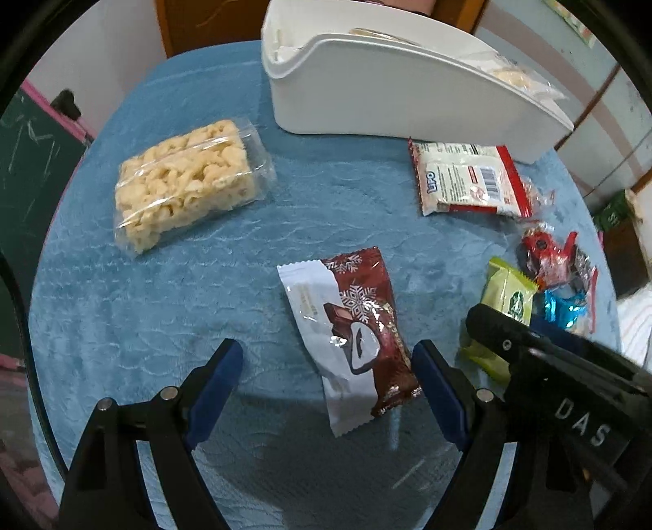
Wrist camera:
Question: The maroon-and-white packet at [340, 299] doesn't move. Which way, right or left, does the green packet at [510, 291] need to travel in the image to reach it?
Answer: Left

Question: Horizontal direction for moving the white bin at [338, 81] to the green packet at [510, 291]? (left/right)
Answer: Right

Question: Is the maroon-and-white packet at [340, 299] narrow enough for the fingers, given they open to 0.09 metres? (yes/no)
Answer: Yes

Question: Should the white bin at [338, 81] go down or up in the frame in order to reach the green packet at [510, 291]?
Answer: Down

